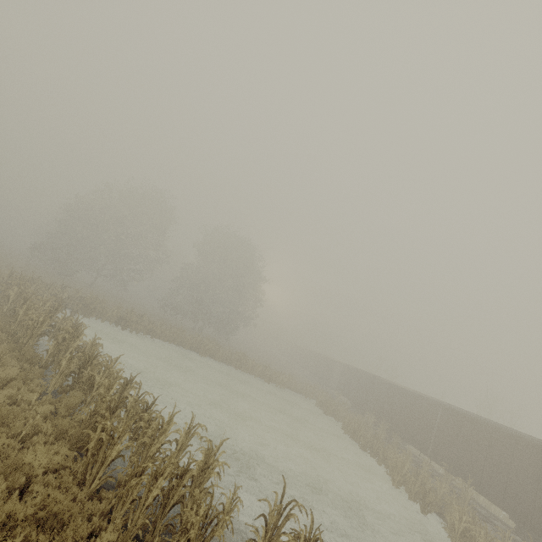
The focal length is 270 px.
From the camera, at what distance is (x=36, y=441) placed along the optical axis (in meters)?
6.72

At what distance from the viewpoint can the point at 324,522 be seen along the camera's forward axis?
31.4 feet

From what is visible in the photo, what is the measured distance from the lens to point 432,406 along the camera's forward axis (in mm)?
20016

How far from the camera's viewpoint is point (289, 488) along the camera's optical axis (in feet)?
35.6

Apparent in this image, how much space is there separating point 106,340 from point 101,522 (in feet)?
55.5

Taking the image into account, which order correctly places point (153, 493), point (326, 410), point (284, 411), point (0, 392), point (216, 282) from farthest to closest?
1. point (216, 282)
2. point (326, 410)
3. point (284, 411)
4. point (0, 392)
5. point (153, 493)

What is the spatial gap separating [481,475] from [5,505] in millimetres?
20403

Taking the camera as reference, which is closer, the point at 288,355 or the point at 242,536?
the point at 242,536

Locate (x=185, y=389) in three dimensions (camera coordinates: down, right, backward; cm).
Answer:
(762, -545, -1736)

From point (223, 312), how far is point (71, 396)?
3213cm

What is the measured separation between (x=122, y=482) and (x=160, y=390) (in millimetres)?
8636

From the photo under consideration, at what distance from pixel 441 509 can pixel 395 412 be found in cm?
899

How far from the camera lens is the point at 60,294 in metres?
21.0

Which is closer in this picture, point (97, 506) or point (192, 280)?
point (97, 506)

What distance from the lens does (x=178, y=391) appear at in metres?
16.3

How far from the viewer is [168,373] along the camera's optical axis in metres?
19.4

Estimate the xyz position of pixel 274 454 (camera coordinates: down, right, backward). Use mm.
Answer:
(9192, 191, -13586)

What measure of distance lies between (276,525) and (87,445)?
4712mm

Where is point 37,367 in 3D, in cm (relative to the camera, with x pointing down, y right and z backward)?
(364, -876, -1018)

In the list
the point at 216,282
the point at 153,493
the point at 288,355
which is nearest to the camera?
the point at 153,493

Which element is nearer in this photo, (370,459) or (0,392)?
(0,392)
